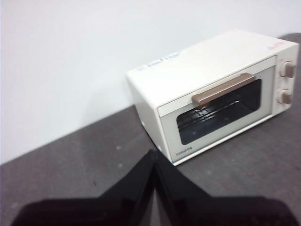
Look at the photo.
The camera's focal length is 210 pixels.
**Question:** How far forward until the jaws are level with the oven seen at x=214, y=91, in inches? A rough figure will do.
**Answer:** That'd be 12 inches.

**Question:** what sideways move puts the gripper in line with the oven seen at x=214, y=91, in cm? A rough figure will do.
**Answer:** Looks like 12 centimetres to the right.

